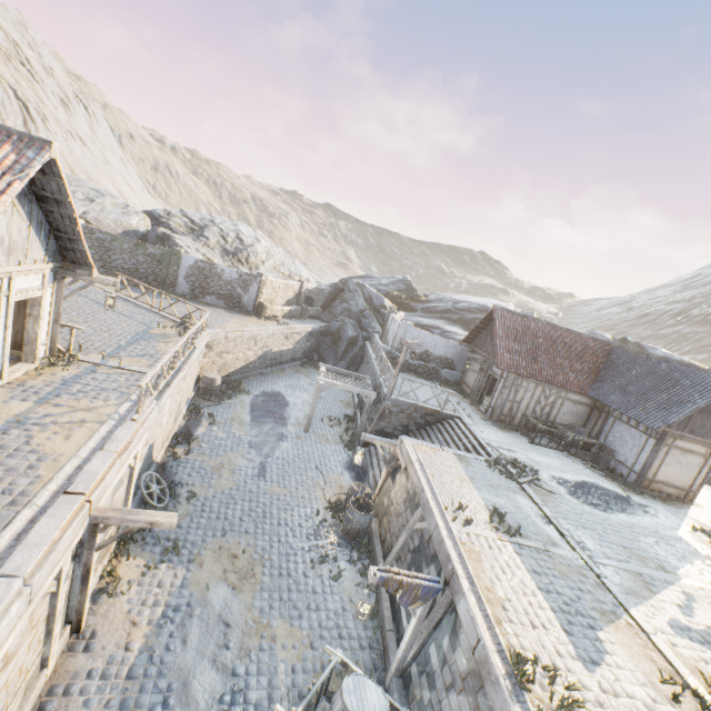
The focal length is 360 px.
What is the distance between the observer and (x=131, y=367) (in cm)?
1230

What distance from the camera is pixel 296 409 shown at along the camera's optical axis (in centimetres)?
2130

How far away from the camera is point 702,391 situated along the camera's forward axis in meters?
15.3

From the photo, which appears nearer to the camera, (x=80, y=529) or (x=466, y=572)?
(x=80, y=529)

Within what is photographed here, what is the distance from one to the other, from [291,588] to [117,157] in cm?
9332

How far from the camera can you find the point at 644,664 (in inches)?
271

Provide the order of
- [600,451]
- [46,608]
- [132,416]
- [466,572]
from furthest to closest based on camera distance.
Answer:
1. [600,451]
2. [132,416]
3. [466,572]
4. [46,608]

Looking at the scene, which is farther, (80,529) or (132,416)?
(132,416)

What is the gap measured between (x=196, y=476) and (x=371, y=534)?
22.1ft

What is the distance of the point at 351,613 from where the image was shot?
31.8 ft

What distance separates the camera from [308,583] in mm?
10188

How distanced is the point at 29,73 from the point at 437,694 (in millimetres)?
79657

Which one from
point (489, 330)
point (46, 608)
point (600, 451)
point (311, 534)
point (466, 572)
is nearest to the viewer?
point (46, 608)

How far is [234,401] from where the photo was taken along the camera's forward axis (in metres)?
19.8

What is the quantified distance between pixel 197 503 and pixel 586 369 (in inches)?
809

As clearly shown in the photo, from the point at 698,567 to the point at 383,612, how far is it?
1010 cm

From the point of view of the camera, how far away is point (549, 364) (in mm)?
19562

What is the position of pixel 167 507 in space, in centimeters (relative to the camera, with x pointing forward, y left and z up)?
(1109, 588, -473)

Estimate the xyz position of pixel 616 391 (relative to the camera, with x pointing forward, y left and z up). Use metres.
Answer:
(18.17, -13.32, -1.85)

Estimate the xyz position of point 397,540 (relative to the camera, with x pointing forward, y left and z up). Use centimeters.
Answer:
(1112, -130, -578)

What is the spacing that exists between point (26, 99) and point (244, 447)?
57952 mm

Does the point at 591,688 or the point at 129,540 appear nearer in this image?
the point at 591,688

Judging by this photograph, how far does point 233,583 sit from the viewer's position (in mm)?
9492
